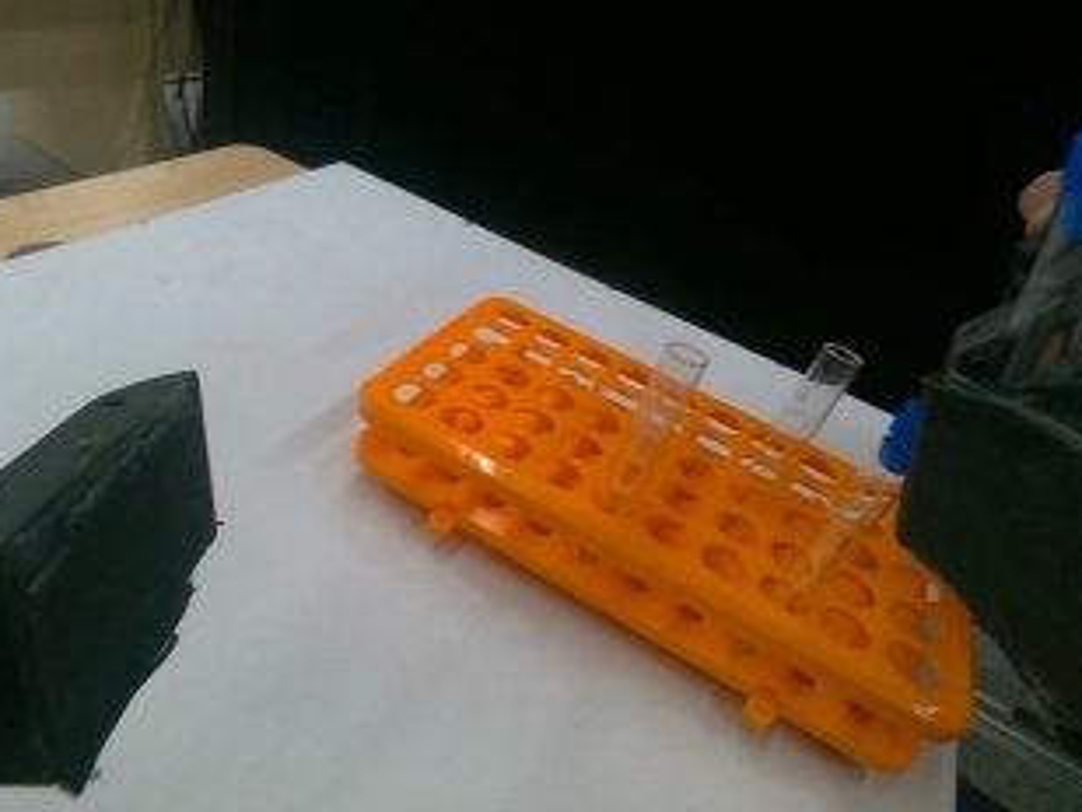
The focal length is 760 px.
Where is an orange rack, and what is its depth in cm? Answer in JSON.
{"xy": [498, 407], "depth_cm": 32.9}
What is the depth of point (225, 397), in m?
0.360
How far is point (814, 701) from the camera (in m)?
0.264
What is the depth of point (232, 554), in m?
0.289
